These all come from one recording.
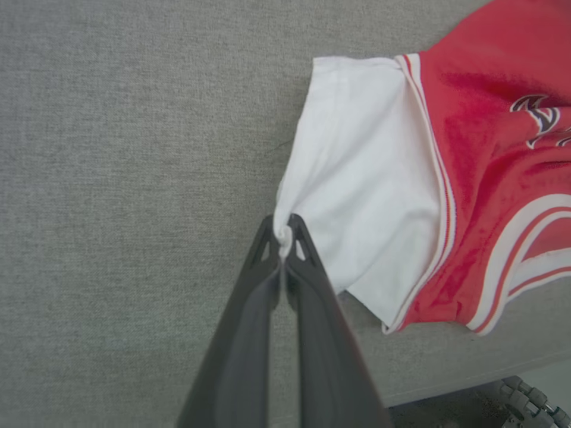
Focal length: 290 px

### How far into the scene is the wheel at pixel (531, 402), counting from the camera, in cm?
38.7

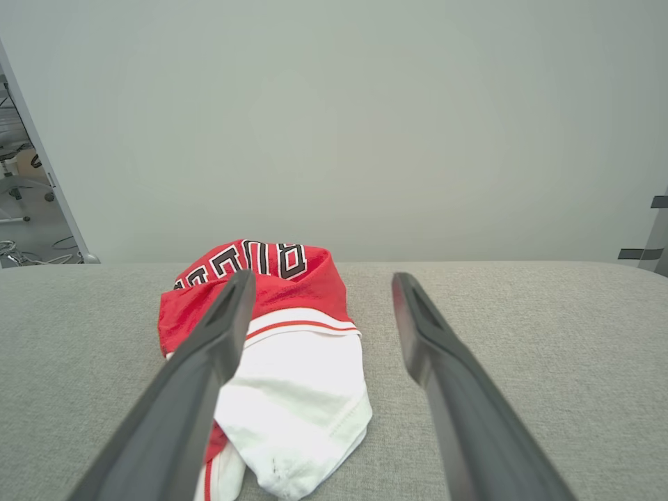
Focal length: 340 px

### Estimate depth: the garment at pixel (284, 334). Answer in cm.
24.9

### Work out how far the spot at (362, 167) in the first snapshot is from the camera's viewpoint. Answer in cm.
15.2

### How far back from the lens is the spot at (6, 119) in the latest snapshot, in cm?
185.3

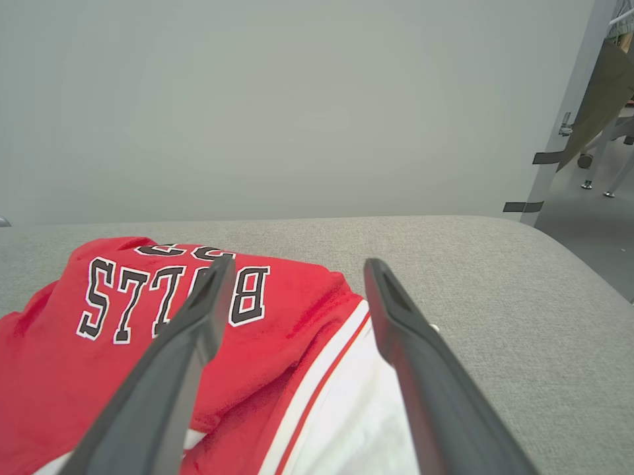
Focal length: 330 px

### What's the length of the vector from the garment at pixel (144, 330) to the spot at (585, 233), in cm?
137.6

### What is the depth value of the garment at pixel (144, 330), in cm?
22.1

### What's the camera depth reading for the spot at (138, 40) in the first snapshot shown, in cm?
14.6

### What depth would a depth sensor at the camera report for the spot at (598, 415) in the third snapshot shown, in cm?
21.8

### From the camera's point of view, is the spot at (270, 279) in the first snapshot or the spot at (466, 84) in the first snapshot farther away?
spot at (466, 84) in the first snapshot

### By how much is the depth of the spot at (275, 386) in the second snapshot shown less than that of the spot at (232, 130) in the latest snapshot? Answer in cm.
34.2

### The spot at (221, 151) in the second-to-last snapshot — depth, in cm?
63.3

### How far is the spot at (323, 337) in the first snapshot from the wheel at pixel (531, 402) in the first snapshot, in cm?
50.5

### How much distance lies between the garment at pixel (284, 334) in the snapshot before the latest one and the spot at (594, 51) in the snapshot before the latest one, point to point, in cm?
56.0

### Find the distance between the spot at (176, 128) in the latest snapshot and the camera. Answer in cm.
57.1

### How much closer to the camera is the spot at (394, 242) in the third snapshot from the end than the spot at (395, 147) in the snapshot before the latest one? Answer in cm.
41.6

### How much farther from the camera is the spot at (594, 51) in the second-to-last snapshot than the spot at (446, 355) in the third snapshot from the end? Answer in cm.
28.6

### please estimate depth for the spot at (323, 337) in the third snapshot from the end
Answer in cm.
6.4

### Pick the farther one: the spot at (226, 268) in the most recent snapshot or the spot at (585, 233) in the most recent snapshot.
spot at (585, 233) in the most recent snapshot

